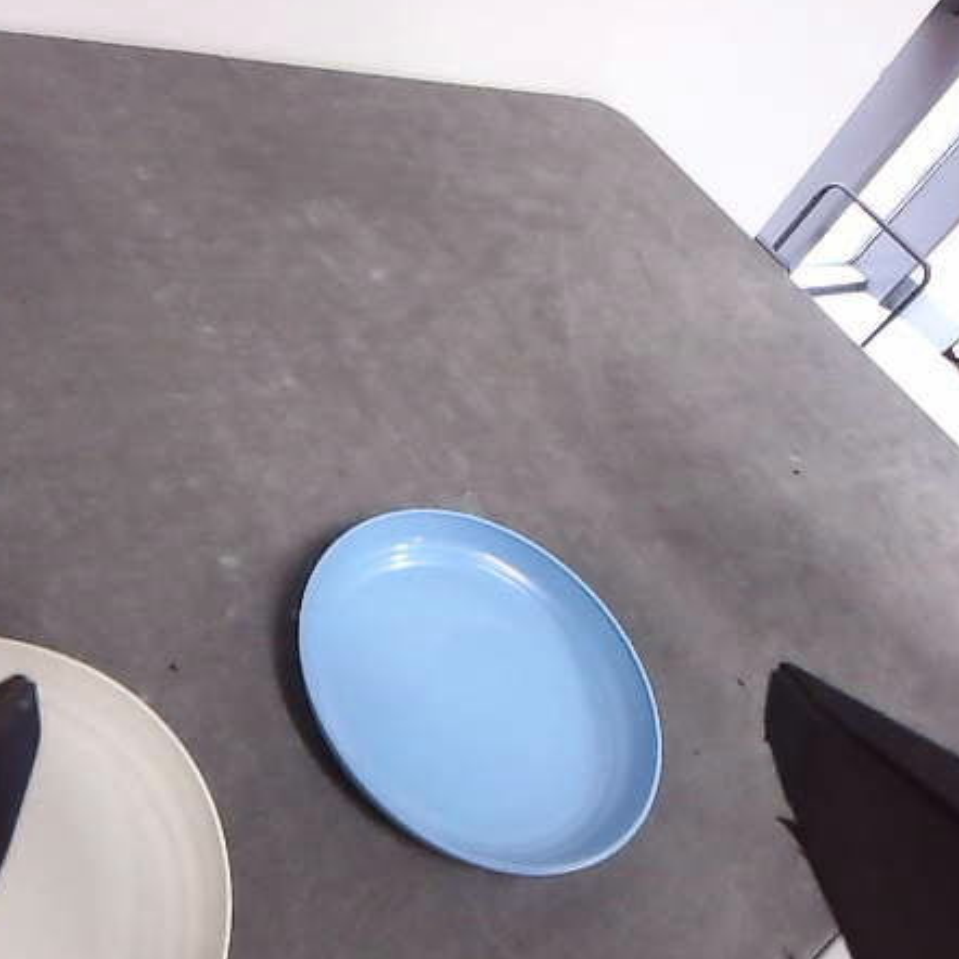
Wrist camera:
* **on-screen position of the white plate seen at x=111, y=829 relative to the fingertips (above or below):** Below.
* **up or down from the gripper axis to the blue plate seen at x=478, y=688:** Down.
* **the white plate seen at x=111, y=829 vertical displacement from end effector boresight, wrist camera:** 19.8cm down.
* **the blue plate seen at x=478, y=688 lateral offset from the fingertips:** 3.5cm to the right.
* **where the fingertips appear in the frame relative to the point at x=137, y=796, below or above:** Above.
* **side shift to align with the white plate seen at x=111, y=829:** 11.6cm to the left.
